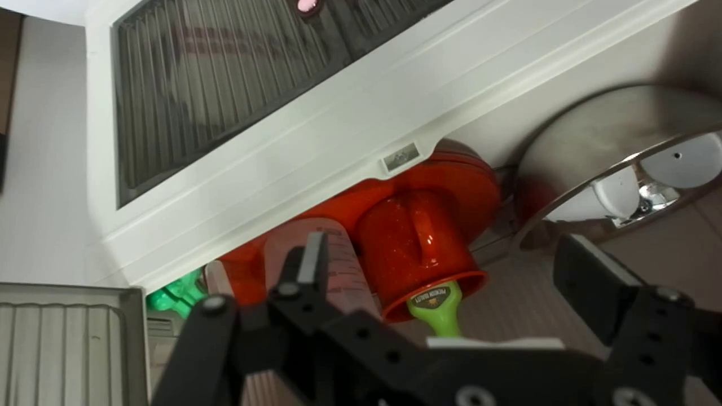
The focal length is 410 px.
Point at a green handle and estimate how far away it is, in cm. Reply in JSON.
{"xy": [443, 310], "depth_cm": 31.3}
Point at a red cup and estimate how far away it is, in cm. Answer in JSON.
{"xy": [395, 254], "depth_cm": 31.3}
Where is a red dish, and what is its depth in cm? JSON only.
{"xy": [471, 189], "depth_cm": 32.8}
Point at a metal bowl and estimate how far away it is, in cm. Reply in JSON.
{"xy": [608, 120], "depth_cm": 28.4}
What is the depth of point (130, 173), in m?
0.31
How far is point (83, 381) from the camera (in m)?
0.23
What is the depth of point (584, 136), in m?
0.29
